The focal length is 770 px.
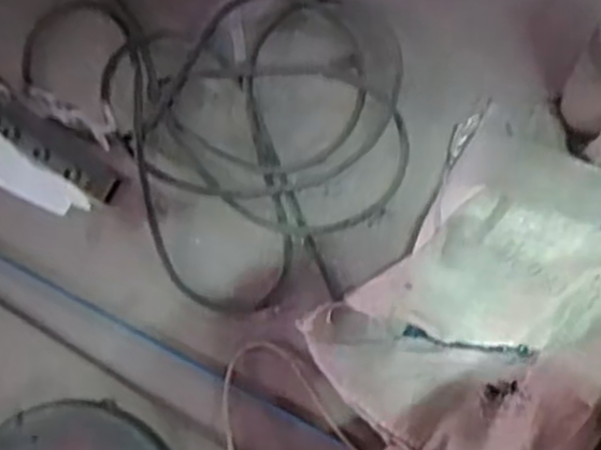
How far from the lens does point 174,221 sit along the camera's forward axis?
1.37 metres

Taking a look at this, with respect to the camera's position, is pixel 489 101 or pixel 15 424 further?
pixel 15 424

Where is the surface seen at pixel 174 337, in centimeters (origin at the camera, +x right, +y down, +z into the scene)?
(-21.7, 19.9, 138.9)

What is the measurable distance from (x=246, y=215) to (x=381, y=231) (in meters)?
0.23

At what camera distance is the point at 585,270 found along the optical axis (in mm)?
951

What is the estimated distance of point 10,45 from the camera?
1.46 meters

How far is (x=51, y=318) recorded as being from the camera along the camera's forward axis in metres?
1.54

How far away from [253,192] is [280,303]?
0.635 feet

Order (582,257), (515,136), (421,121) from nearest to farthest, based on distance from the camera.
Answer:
(582,257)
(515,136)
(421,121)

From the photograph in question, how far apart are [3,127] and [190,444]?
763mm

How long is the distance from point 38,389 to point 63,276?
0.27 m

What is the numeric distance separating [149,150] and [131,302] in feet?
0.91

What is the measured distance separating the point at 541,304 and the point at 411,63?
1.599ft

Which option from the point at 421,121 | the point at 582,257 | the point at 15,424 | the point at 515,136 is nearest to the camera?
the point at 582,257

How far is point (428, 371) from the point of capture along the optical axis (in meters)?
1.03

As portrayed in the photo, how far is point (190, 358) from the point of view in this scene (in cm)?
137.4

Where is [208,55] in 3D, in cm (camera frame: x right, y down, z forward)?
(-15.6, -29.3, 137.4)

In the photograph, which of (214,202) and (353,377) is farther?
(214,202)

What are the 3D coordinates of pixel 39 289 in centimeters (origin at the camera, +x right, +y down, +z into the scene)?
(-48.8, 12.3, 152.3)

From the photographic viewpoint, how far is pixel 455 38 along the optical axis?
124.6 centimetres

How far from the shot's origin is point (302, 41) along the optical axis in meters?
1.31

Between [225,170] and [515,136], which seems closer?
[515,136]

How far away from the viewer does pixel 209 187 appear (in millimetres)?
1347
